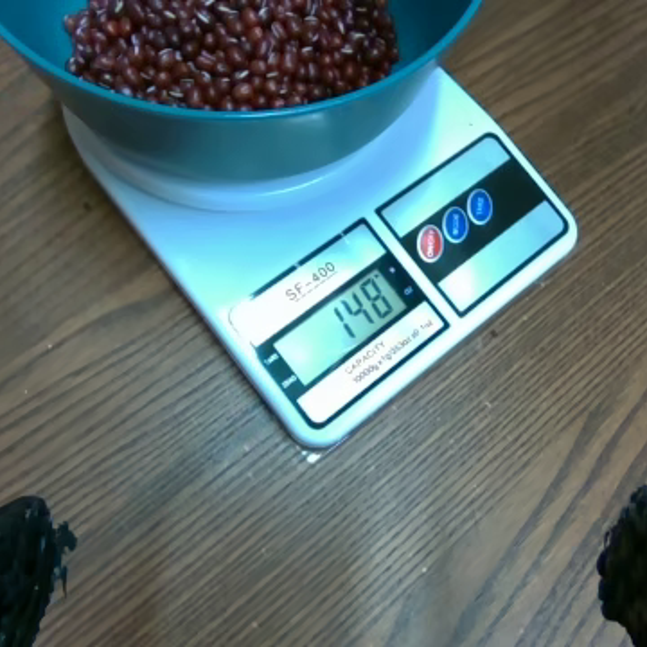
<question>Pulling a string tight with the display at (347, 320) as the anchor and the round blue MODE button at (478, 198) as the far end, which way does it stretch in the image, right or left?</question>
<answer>right</answer>
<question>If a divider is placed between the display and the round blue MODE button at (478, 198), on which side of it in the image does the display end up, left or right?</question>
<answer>left</answer>
